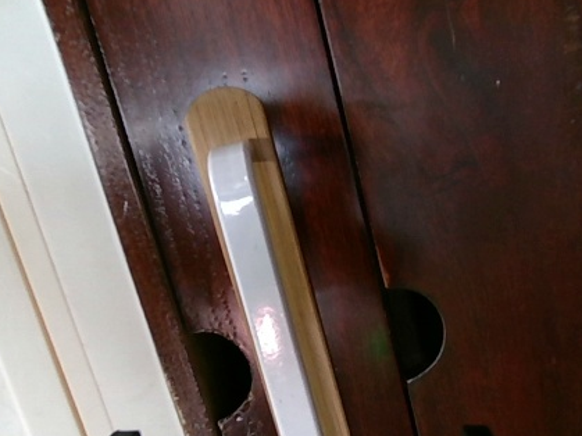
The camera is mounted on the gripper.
what depth is the spot at pixel (514, 295) at
Use mm.
Answer:
213 millimetres.
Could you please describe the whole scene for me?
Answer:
This is a close view of a dark reddish-brown wooden surface with a glossy white handle on a light wood-coloured backing strip. Dark, rounded cutouts sit on either side of the handle, and narrow seams run along the wood. A pale, cream-white panel or frame fills the left edge.
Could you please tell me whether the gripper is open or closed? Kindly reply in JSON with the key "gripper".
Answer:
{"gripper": "open"}
What depth does the camera see the white loop handle @ (271, 346) at? Use mm.
Answer:
Its depth is about 188 millimetres.
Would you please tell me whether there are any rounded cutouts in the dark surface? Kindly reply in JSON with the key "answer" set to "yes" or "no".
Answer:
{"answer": "yes"}
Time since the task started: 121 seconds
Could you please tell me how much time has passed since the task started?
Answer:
121 seconds have passed since the task started.
